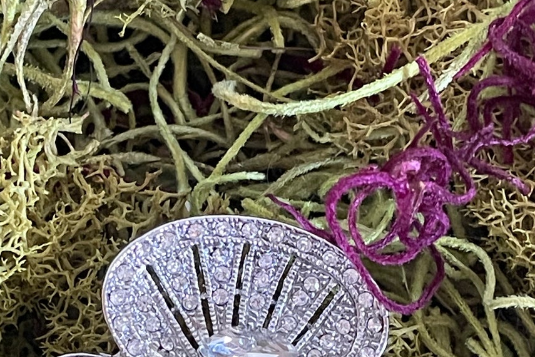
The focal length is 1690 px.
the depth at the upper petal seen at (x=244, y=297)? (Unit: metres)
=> 0.206 metres
